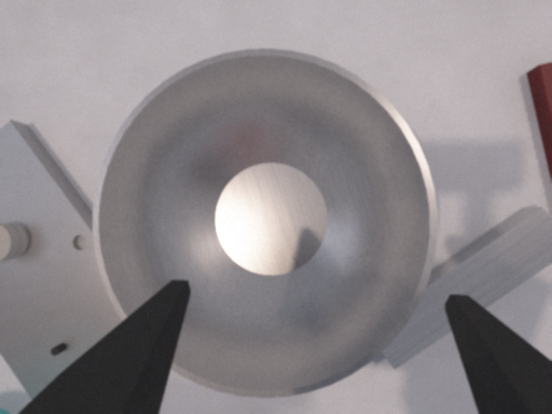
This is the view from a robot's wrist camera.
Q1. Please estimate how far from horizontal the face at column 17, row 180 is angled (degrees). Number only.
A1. 0

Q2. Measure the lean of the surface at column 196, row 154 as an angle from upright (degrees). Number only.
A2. 50

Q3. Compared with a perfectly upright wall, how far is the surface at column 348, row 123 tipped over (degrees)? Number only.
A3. 32

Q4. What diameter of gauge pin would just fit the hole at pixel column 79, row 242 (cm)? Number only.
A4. 1.0

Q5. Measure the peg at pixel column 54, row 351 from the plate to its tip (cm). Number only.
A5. 0.7

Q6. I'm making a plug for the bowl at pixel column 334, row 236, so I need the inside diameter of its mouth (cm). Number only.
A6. 15.5

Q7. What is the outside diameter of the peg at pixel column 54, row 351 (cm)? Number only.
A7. 0.5

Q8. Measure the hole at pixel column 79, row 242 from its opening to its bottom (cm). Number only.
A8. 0.3

